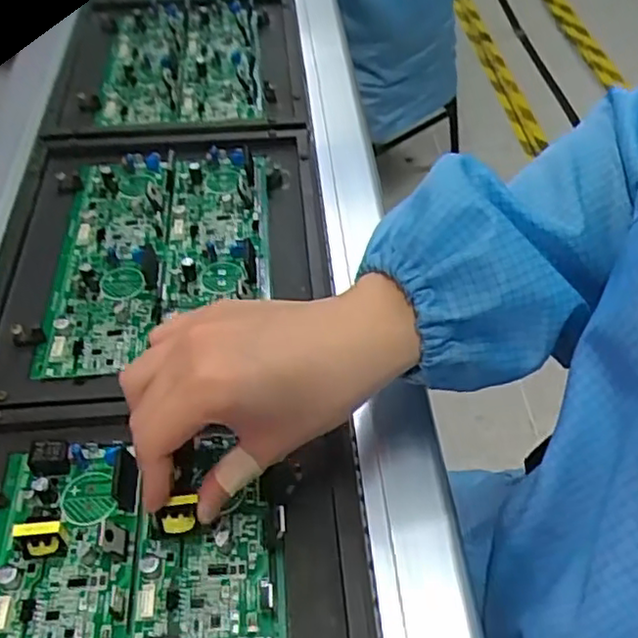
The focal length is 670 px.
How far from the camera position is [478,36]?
7.666 ft

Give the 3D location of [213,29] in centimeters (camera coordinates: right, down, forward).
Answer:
(-11.1, -30.5, 71.1)

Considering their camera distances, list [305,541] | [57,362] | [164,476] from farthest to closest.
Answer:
[57,362] → [305,541] → [164,476]

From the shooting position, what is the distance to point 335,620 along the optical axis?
330 mm

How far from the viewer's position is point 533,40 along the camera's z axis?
2450 millimetres

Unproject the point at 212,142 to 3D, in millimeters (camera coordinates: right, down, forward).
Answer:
(-90, -150, 572)

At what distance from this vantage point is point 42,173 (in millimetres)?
538

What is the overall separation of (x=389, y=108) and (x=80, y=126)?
1073mm

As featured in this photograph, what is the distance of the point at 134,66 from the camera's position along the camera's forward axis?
659 mm

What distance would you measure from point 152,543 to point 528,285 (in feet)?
0.760

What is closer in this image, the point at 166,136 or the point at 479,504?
the point at 479,504

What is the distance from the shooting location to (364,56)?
1.386 m

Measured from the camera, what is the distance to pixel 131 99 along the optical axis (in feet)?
2.049

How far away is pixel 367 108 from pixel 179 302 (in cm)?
114.4

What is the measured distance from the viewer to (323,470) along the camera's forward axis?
1.236 feet

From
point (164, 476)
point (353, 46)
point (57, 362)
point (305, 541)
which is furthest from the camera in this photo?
point (353, 46)

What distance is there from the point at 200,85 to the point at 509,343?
0.435m

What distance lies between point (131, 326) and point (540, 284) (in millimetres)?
263

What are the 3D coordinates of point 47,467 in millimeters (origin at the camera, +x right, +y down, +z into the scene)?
(-151, 82, 374)

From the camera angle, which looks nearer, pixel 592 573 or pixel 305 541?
pixel 592 573

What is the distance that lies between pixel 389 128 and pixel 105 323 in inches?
49.85

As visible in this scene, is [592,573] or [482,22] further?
[482,22]

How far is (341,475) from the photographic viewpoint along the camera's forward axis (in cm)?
37.8
